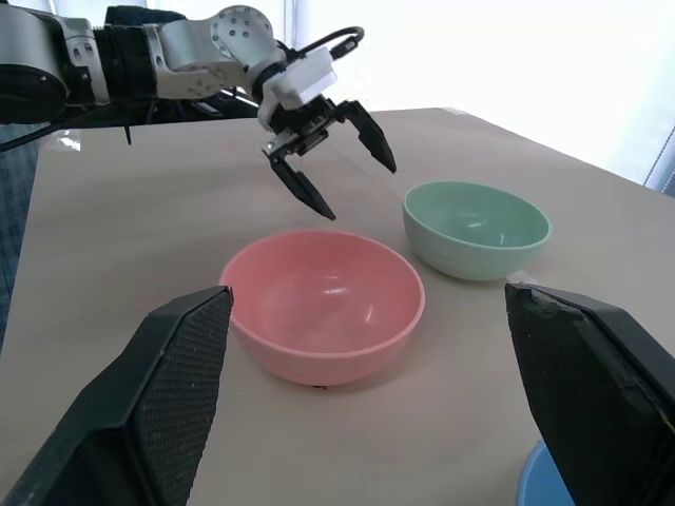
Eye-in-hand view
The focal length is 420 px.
How far away does the spot at x=162, y=374 sit from the point where this was shot (cm)?
Looks like 6.5cm.
Less than 12cm from the camera: is that where the spot at x=650, y=372 is? True or false?
True.
Give an estimate of the distance between the spot at x=282, y=350 and the spot at x=650, y=372. [cm]
They're about 19.4cm apart.
Depth estimate for the spot at x=133, y=267, please. [cm]
Approximately 35.4cm.
Please verify whether the lens is less than 5cm from the spot at x=179, y=330. True or false?
False.
Quick check: how far is the spot at x=133, y=267 from the spot at x=34, y=93 (cm)?
roughly 14.8cm
